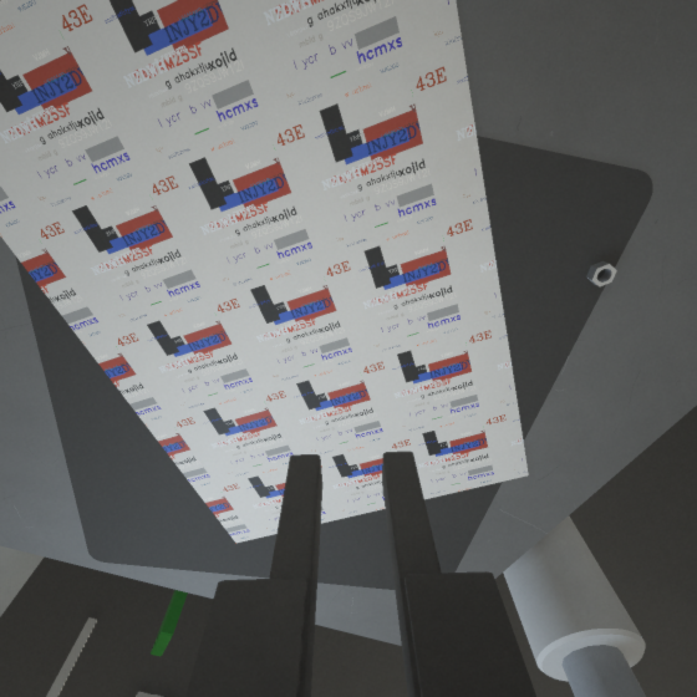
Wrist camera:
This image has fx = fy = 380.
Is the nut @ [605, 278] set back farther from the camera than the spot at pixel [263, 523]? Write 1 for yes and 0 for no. 0
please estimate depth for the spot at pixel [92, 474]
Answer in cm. 24.1
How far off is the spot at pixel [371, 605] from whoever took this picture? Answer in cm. 31.7
